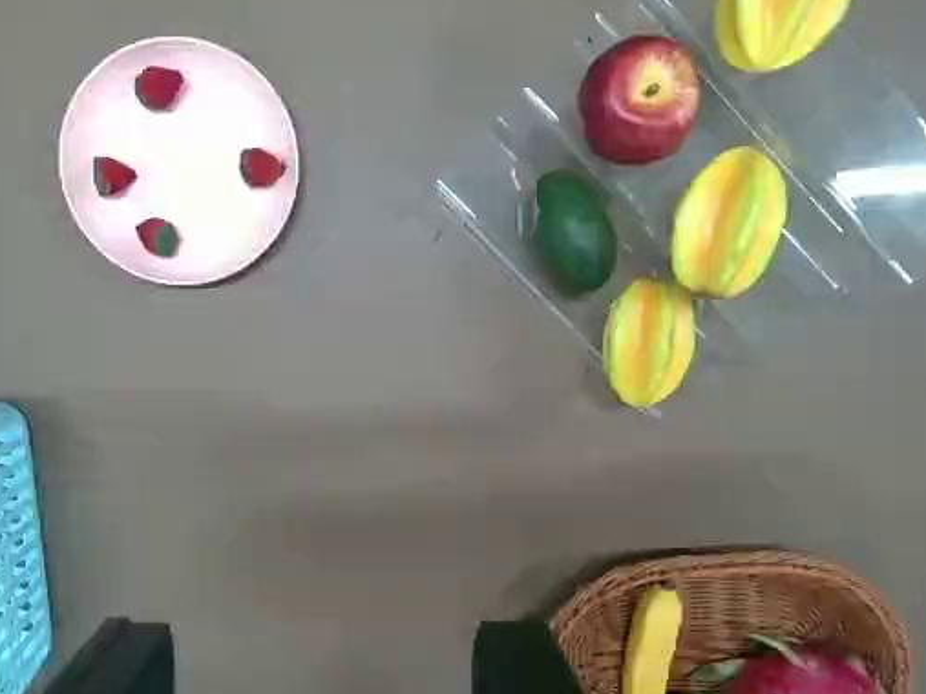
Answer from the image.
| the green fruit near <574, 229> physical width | 5.7 cm. |
